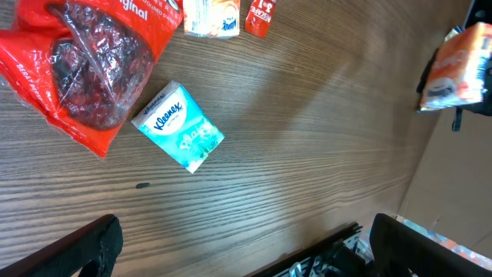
**Question:** Guess the length of the Kleenex pack. Answer in m.
**Answer:** about 0.071 m

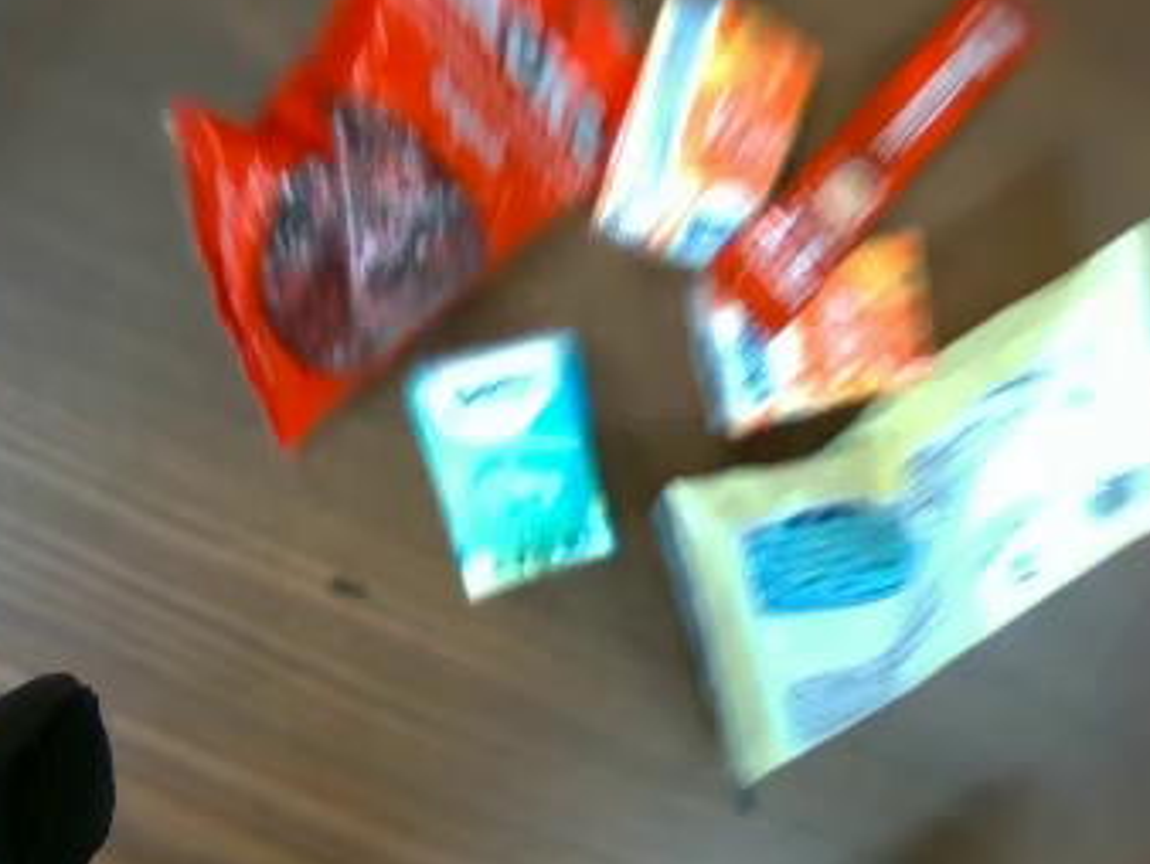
**Question:** Guess the length of the teal tissue pack. Answer in m.
**Answer:** about 0.073 m

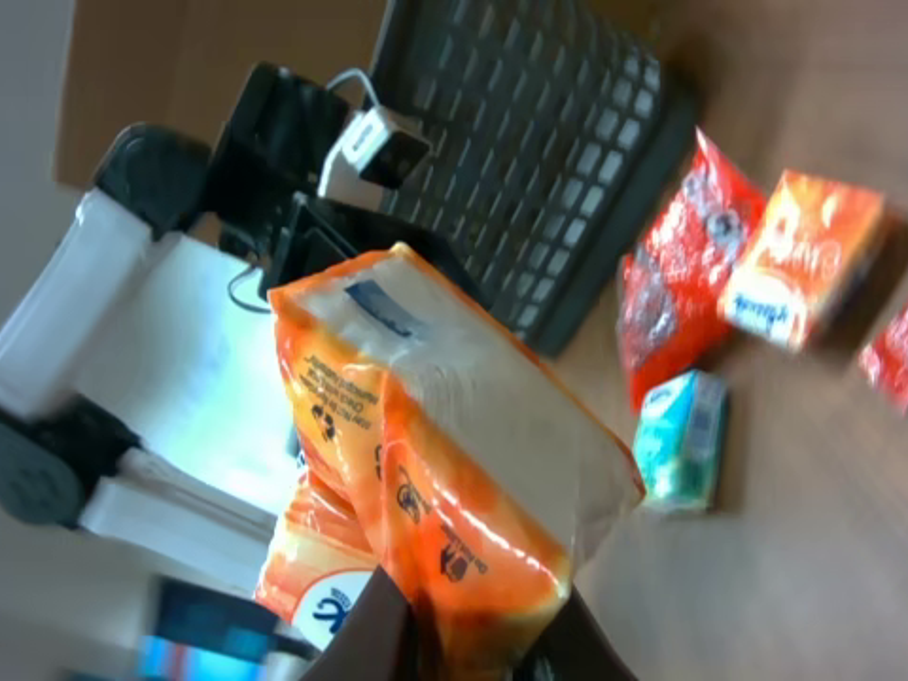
**Question:** Guess the length of the orange packet at 812,246. Answer in m.
**Answer:** about 0.076 m

